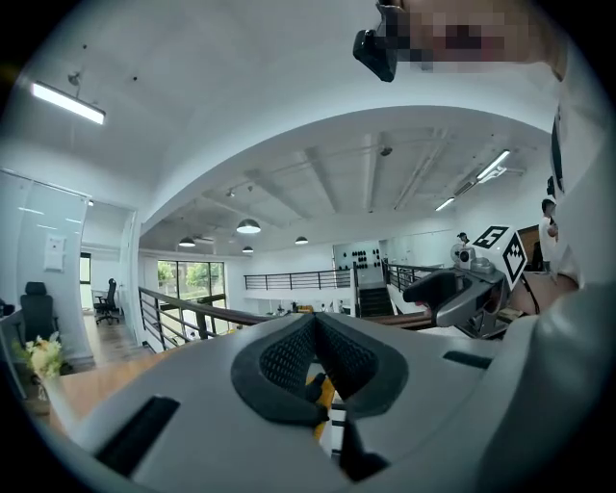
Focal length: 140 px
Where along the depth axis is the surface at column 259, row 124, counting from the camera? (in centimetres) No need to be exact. 97 centimetres
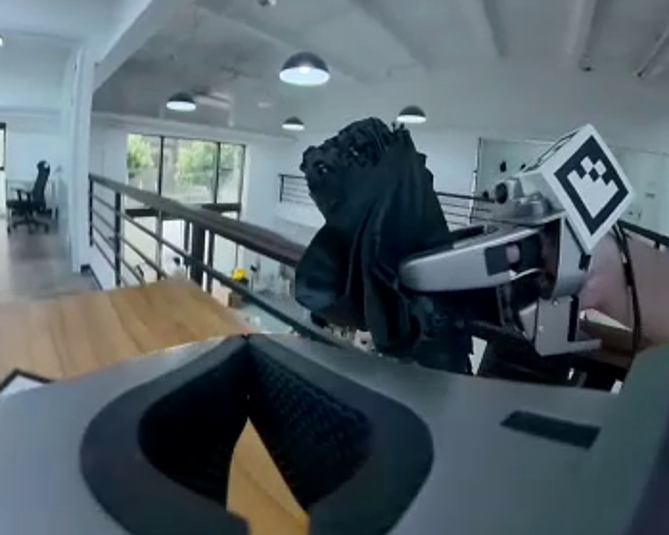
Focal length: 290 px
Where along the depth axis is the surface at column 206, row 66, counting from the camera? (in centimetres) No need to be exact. 465 centimetres
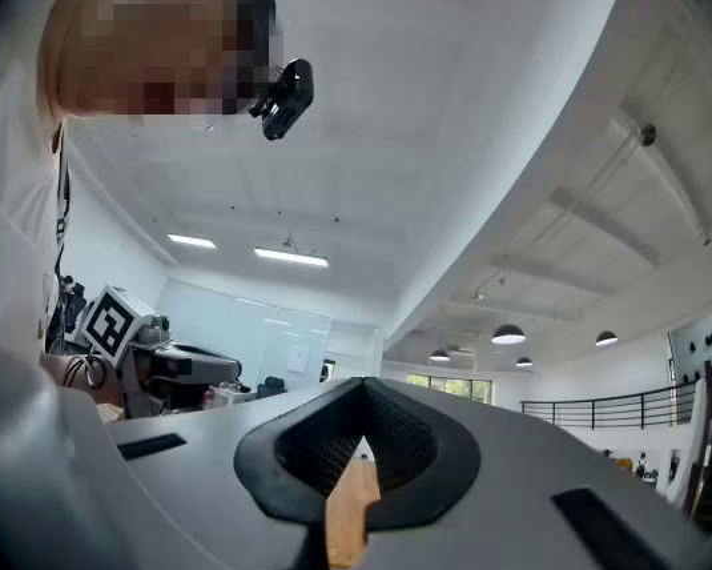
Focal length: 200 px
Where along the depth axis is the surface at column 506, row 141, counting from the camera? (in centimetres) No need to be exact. 72 centimetres
